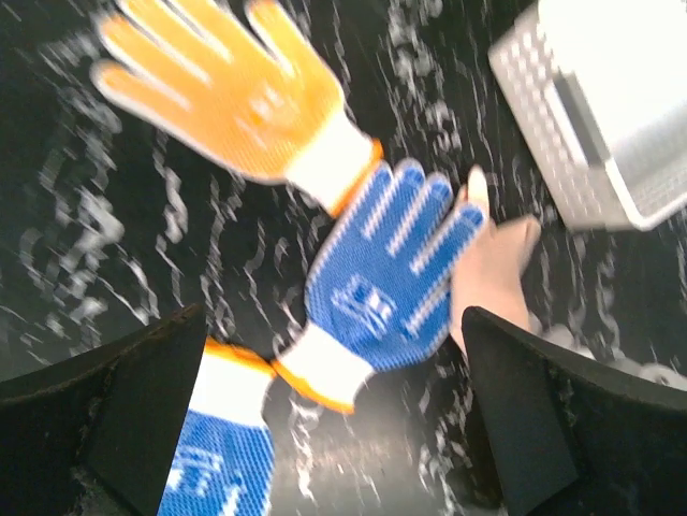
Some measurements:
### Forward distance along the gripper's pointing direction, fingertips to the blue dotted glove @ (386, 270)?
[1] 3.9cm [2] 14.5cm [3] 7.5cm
2

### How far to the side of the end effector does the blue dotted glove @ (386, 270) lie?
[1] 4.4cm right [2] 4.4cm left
1

